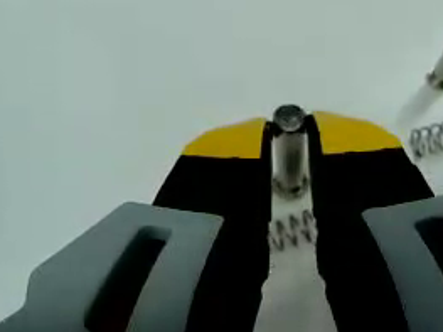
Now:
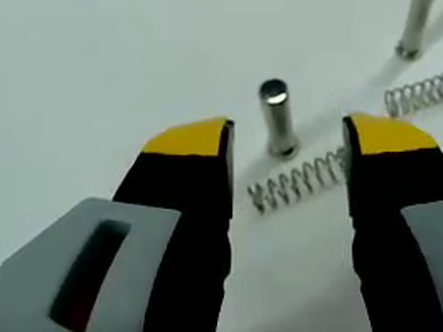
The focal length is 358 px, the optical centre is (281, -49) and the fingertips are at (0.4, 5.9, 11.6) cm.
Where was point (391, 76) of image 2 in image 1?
[420, 109]
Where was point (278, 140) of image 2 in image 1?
[288, 177]
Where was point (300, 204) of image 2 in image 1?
[307, 247]
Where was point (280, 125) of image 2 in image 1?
[290, 161]
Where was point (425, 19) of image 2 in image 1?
out of view
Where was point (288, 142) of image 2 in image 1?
[297, 180]
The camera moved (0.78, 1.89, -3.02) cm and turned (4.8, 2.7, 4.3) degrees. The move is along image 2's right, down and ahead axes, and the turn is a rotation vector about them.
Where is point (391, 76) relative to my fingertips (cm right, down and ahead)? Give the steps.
Same point in image 1: (420, 109)
Lens distortion: too large to triangulate
Depth by eye ~ 19.2 cm
Right of the camera ~ 6.4 cm
Down from the camera ~ 7.3 cm
From the fingertips = (right, down, depth) - fingertips = (6.4, 7.3, 19.2) - (0.4, 5.9, 11.6) = (6.0, 1.4, 7.6) cm
Is that point where the fingertips would close? no
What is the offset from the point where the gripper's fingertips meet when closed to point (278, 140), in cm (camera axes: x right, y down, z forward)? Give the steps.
Same point in image 1: (288, 177)
Lens distortion: too large to triangulate
Depth by eye ~ 14.5 cm
Right of the camera ~ -0.1 cm
Down from the camera ~ 8.5 cm
From the fingertips = (right, down, depth) - fingertips = (-0.1, 8.5, 14.5) - (0.4, 5.9, 11.6) = (-0.5, 2.6, 2.9) cm
Is that point where the fingertips would close? no
